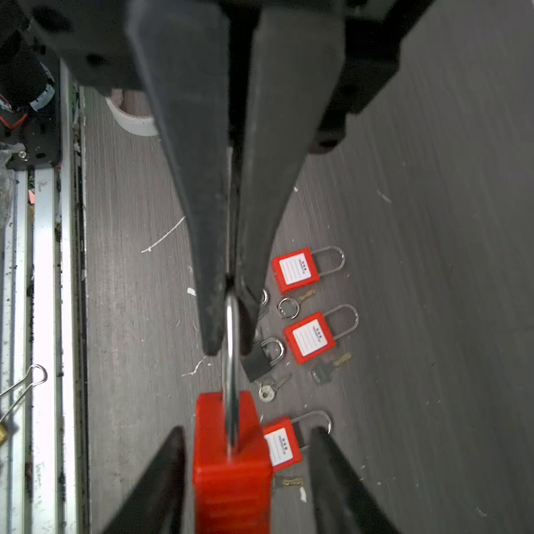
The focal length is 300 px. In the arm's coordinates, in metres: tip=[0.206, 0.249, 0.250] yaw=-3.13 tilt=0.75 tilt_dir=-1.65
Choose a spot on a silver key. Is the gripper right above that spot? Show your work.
Silver key: at (267, 390)
Going straight down, the gripper lands at: (246, 440)
Offset right in the picture ≈ 0.043 m
Offset up in the picture ≈ -0.006 m (measured in the arm's xy plane; from this camera angle, the point appears above the landing spot)
Picture right, in the arm's axes = (cos(yaw), sin(yaw)) = (cos(-3.13), sin(-3.13)) = (-1.000, -0.012)
Picture up, in the arm's axes = (-sin(yaw), cos(yaw)) = (0.012, -1.000)
Move = offset right × picture right + offset up × picture up = 0.043 × (-1.000, -0.012) + (-0.006) × (0.012, -1.000) = (-0.043, 0.005) m
Goal = tip + move = (0.206, 0.249) + (-0.043, 0.005) = (0.163, 0.254) m
Length of the move = √((-0.043)² + 0.005²) = 0.043 m
Lined up (within 0.02 m)? 0.043 ≥ 0.02, so no
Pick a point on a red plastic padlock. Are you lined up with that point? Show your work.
Red plastic padlock: at (232, 481)
Going straight down, the gripper lands at: (246, 440)
Offset right in the picture ≈ -0.005 m
Offset up in the picture ≈ -0.005 m
Picture right, in the arm's axes = (cos(yaw), sin(yaw)) = (cos(-3.13), sin(-3.13)) = (-1.000, -0.012)
Picture up, in the arm's axes = (-sin(yaw), cos(yaw)) = (0.012, -1.000)
Move = offset right × picture right + offset up × picture up = -0.005 × (-1.000, -0.012) + (-0.005) × (0.012, -1.000) = (0.005, 0.005) m
Goal = tip + move = (0.206, 0.249) + (0.005, 0.005) = (0.211, 0.254) m
Length of the move = √(0.005² + 0.005²) = 0.007 m
Lined up (within 0.02 m)? 0.007 < 0.02, so yes
